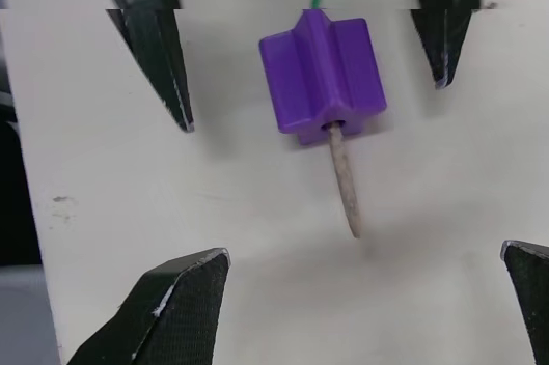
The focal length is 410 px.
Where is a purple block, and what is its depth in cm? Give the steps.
Location: (320, 64)
Edge pixels: (307, 11), (334, 121)
Span in the image = sqrt((334 - 307)^2 + (121 - 11)^2) = 113 px
Real span ≈ 3.5 cm
Depth = focal length * real span / span in the image = 410 * 3.5 / 113 = 12.7 cm
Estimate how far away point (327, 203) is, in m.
0.146
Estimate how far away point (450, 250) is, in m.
0.141
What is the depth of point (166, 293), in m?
0.069
